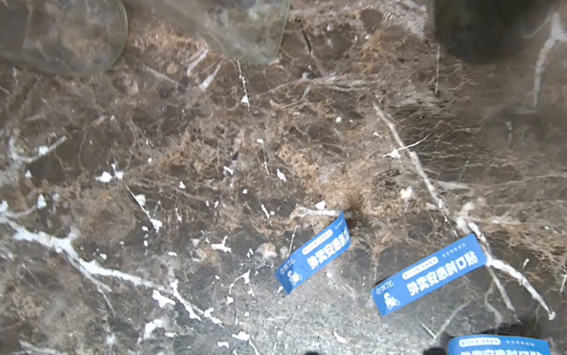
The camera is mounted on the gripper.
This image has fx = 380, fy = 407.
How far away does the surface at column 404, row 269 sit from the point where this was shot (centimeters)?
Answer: The depth is 24.5cm.
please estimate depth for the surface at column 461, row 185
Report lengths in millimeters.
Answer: Roughly 229mm from the viewpoint.
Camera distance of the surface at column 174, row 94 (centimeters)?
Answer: Close to 31.5cm.
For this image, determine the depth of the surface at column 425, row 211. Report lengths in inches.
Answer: Its depth is about 9.4in.
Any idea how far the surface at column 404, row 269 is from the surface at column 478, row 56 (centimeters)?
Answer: About 13.9cm apart.
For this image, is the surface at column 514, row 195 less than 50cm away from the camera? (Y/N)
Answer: Y
